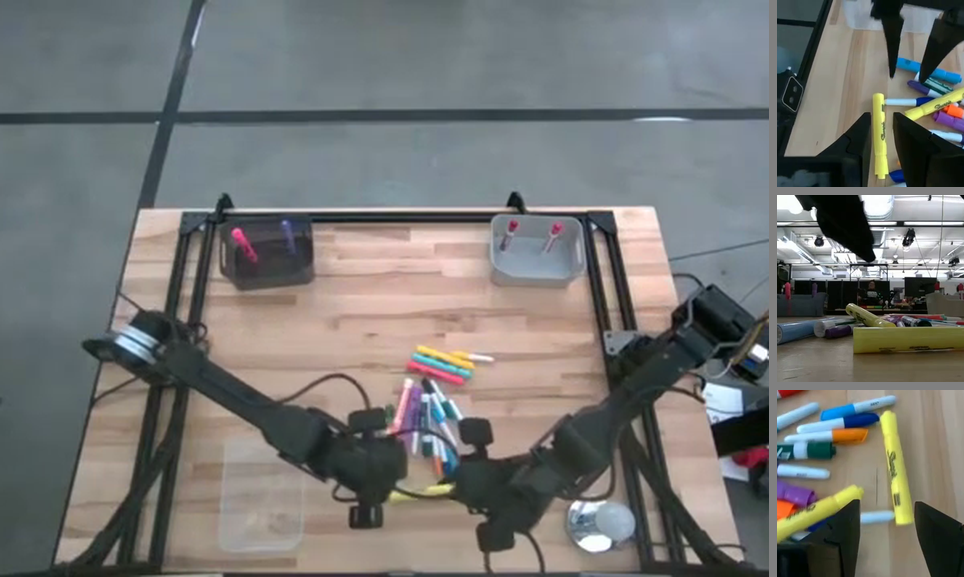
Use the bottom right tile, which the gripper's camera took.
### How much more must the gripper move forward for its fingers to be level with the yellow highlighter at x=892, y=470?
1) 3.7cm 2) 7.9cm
2

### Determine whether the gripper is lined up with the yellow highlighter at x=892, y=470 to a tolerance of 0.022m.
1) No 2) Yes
2

